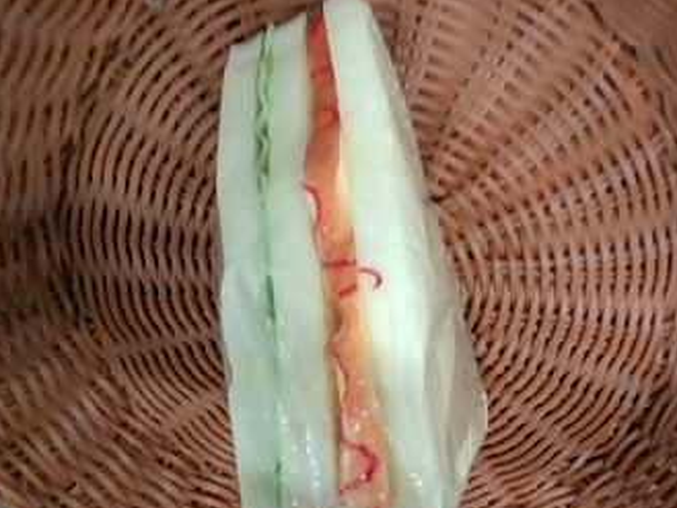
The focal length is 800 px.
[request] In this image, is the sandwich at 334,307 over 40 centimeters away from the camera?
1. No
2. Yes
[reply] 1. No
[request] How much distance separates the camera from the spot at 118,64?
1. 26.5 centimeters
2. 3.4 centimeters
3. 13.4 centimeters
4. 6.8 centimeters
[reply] 1. 26.5 centimeters
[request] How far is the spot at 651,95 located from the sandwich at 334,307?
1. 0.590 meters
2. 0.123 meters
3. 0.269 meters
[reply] 2. 0.123 meters
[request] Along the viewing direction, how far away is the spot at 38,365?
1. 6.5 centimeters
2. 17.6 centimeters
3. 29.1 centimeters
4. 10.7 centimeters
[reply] 3. 29.1 centimeters
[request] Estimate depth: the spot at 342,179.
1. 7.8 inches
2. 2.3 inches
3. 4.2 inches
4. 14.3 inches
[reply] 1. 7.8 inches
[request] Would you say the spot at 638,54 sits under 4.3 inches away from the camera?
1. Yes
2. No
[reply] 2. No
